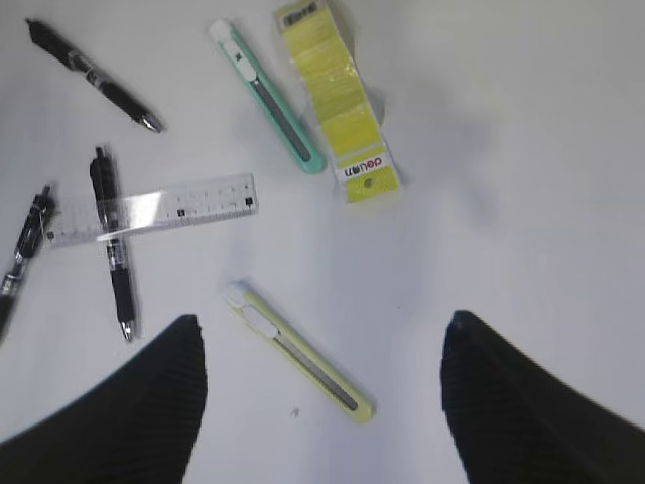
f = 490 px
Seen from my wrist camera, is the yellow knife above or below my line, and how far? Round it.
6 inches down.

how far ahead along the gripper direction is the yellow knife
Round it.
About 7 inches.

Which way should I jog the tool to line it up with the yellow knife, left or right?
Left.

